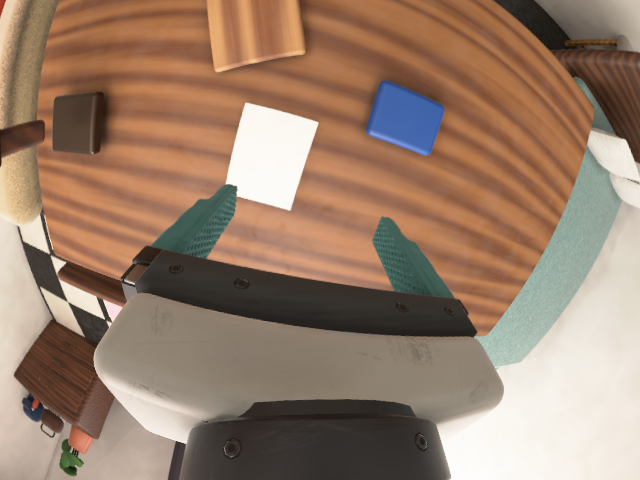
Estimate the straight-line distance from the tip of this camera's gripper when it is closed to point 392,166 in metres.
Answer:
0.20

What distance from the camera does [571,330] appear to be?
38.40 inches

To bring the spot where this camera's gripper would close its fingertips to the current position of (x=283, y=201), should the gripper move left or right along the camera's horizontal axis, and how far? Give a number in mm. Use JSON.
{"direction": "left", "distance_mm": 42}

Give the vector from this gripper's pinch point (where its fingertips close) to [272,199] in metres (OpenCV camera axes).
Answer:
(-0.058, -0.038, 0.154)

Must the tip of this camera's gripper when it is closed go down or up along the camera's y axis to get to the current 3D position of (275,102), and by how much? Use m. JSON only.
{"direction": "up", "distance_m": 0.157}

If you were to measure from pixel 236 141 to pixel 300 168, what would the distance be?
9.5 cm

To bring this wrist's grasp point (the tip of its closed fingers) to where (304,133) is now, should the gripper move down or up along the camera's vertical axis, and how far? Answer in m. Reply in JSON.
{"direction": "up", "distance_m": 0.119}

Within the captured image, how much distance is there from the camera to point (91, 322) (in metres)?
1.54

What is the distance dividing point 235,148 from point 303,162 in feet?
0.31

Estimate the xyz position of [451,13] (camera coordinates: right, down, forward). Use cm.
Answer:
(19.1, -32.9, 21.2)

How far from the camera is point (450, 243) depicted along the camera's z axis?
39.4cm

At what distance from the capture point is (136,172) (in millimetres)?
302

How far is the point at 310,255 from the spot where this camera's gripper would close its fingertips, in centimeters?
20.9

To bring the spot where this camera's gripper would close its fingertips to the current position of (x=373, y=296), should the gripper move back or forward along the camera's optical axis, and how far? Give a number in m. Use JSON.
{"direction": "back", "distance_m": 0.108}

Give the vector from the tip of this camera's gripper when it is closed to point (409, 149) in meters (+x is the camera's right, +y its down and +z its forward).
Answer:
(0.131, -0.105, 0.122)

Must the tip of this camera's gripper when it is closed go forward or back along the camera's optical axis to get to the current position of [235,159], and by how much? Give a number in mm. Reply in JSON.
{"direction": "forward", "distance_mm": 123}

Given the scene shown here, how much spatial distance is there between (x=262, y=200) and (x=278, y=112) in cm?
12.4

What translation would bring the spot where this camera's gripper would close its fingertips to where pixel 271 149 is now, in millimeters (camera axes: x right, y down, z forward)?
(-55, -100, 121)

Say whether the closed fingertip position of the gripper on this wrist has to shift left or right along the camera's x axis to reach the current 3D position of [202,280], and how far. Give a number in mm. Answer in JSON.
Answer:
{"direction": "left", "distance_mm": 24}

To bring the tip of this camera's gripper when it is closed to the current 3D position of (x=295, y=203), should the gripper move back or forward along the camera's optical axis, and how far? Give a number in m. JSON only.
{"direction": "forward", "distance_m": 0.162}
